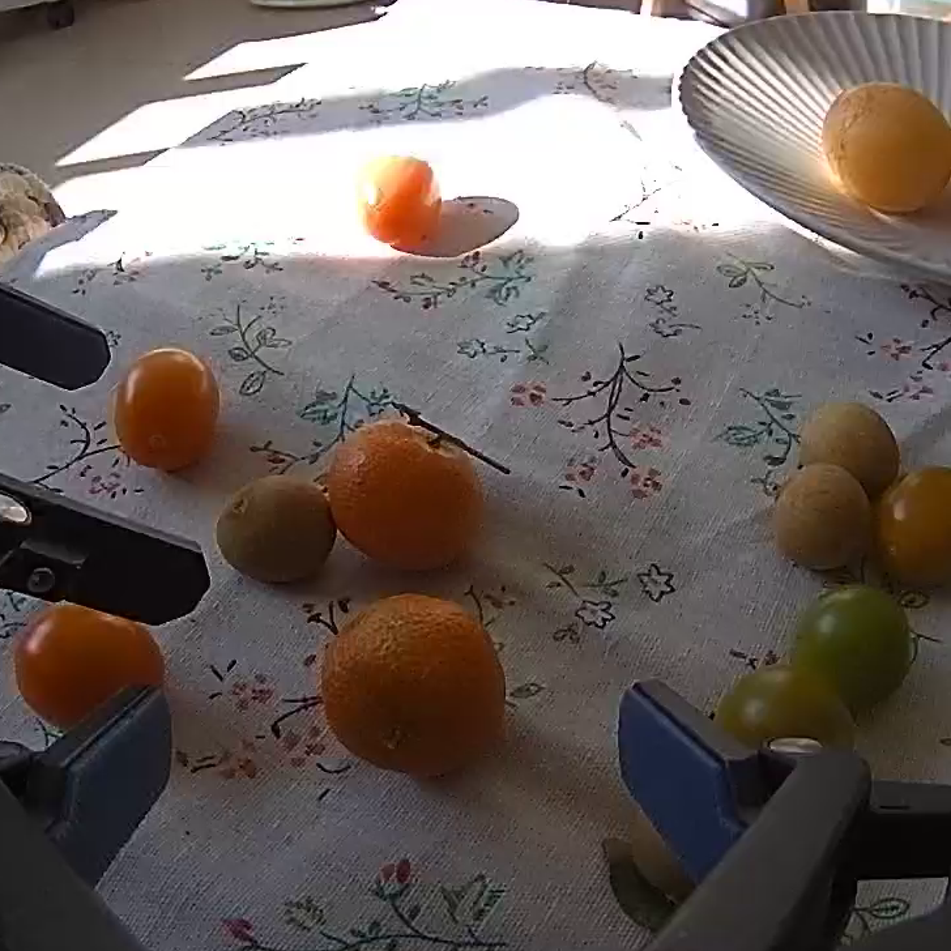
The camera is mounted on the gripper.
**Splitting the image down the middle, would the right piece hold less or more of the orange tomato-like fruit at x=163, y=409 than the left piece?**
less

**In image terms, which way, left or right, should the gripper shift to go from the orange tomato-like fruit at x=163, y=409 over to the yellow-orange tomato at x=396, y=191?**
right

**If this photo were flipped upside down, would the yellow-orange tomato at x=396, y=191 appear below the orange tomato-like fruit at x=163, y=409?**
yes

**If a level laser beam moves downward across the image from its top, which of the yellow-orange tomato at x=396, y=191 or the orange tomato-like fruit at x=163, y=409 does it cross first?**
the yellow-orange tomato

